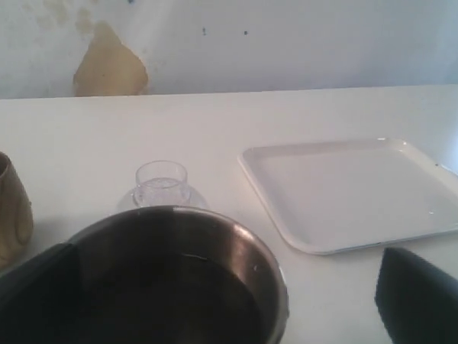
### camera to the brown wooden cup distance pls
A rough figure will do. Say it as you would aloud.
twenty-six centimetres

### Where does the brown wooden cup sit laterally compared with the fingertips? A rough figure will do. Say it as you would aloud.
sixteen centimetres to the left

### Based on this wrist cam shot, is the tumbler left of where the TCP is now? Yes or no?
yes

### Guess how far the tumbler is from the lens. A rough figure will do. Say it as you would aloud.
twenty-nine centimetres

